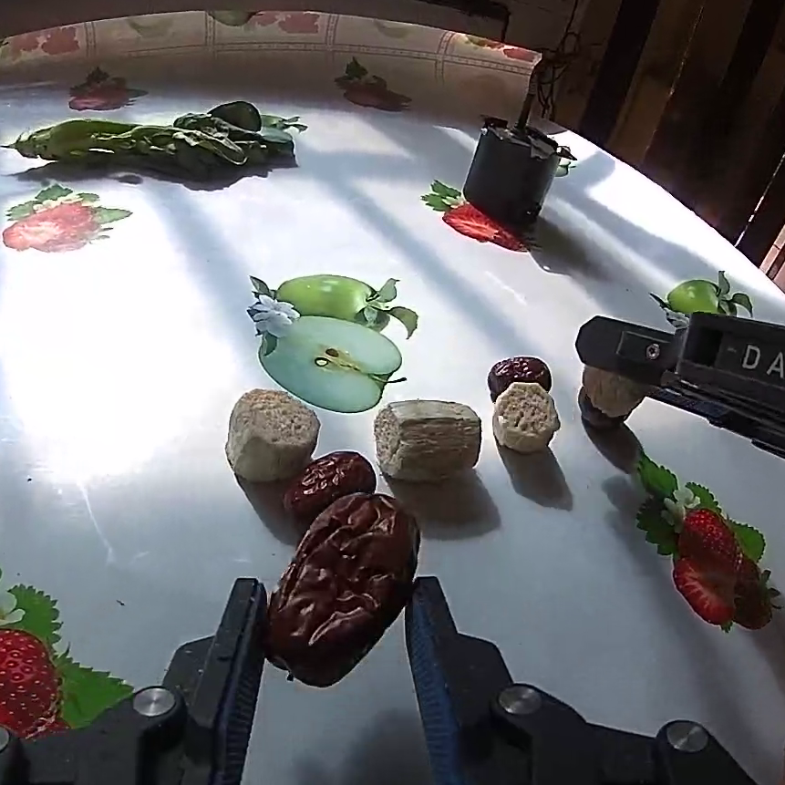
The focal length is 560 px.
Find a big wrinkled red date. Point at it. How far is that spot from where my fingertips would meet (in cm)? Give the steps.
Where the fingertips would meet: at (336, 593), depth ≈ 13.1 cm
Big wrinkled red date: at (345, 587), depth ≈ 11.4 cm
Ahead = object depth − fingertip depth = 11.4 − 13.1 = -1.7 cm
Right of the fingertips ≈ 0.2 cm
Down from the fingertips ≈ -0.5 cm
Straight-line distance = √(ahead² + right² + down²) = √((-1.7)² + 0.2² + (-0.5)²) = 1.8 cm
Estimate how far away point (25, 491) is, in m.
0.164
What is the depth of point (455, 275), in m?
0.288
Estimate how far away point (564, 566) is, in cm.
18.1
